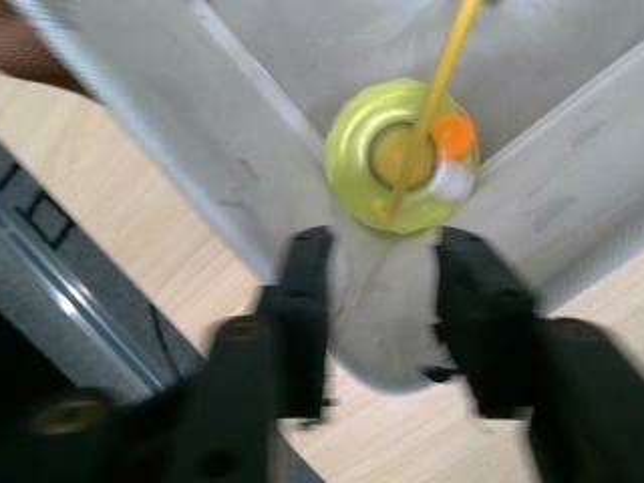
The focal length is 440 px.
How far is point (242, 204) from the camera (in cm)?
13.3
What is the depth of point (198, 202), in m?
0.119
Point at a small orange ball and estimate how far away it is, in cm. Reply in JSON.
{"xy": [453, 133], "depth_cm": 22.8}
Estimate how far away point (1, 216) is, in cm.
109.4
